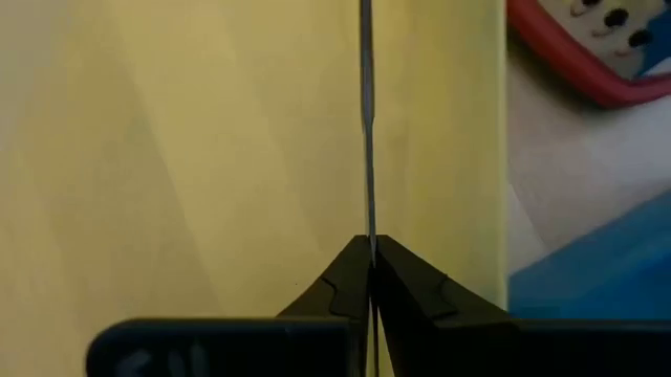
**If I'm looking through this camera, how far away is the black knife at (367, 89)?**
about 16.6 centimeters

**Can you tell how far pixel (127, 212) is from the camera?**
about 14.1 centimeters

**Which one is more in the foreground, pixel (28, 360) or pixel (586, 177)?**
pixel (28, 360)

